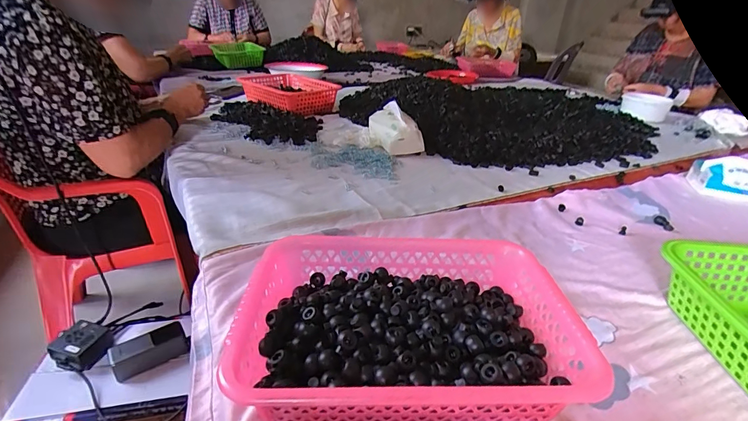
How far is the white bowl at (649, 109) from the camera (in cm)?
138.3
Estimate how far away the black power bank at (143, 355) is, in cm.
75.7
